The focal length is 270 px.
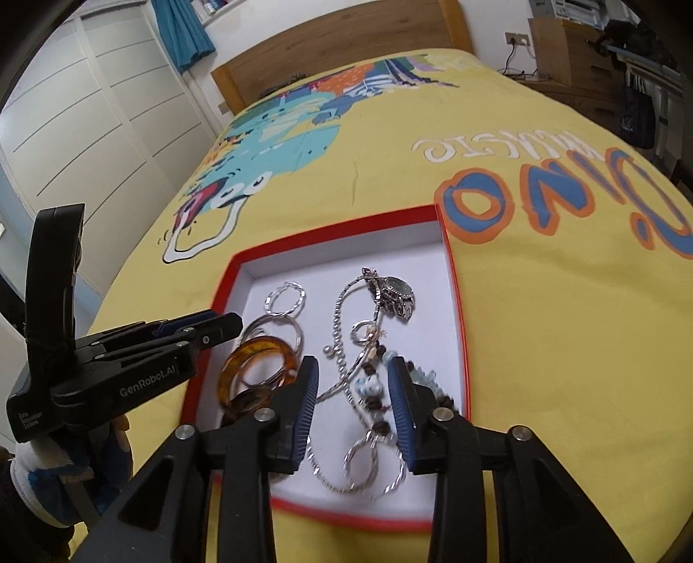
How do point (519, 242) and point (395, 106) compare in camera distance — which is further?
point (395, 106)

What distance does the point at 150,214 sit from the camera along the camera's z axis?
1063mm

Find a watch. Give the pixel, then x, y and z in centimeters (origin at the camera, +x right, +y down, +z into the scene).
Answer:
[399, 290], at (3.4, -0.4, 19.5)

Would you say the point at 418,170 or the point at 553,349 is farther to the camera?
the point at 418,170

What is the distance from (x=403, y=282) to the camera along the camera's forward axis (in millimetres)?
197

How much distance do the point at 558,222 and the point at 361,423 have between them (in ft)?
0.757

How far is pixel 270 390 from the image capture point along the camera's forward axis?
184mm

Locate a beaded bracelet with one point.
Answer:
[372,387]

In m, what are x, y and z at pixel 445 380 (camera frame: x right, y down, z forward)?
(0.055, 0.051, 0.147)

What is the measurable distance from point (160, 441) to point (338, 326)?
0.237 m

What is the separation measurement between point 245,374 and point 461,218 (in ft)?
0.765

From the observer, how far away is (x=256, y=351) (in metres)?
0.211

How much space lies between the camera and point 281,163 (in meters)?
0.474

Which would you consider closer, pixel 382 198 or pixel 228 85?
pixel 382 198

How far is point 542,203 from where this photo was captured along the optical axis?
0.197 metres

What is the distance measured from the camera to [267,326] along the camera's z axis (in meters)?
0.227

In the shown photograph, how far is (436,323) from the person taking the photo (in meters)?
0.171

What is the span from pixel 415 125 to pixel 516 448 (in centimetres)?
50.0

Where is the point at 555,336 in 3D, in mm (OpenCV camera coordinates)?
(132, 27, 136)
